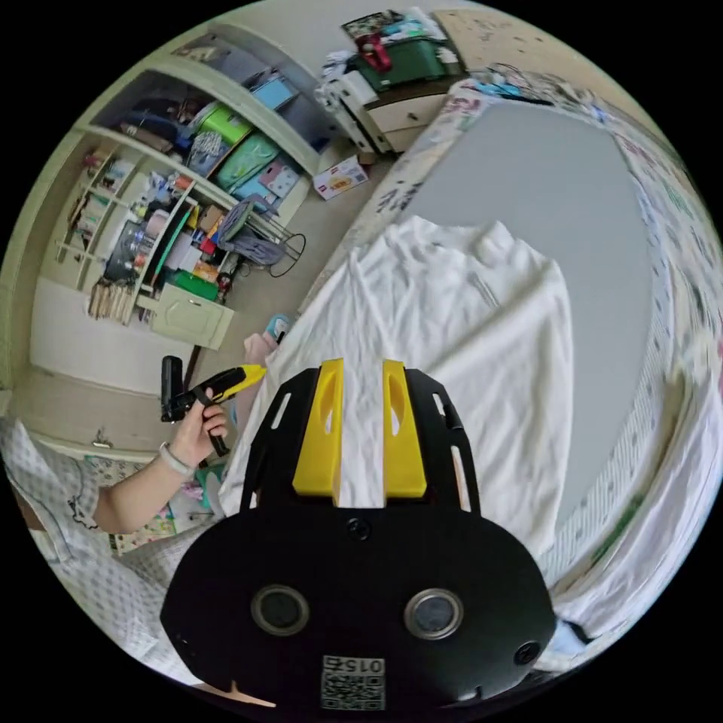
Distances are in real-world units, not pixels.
Q1. Let me check the distance from point <530, 339> to point <286, 239>.
A1. about 1613 millimeters

Q2. Tell me which of point <286, 239> and point <528, 489> sits nearer to the lens.
A2. point <528, 489>

Q3. Tell me the distance from the viewpoint to point <208, 384>.
A3. about 268 millimeters

Q4. Range to point <530, 339>?
A4. about 181 millimeters

Q5. which is nearer, point <326, 273> or point <451, 435>
A5. point <451, 435>

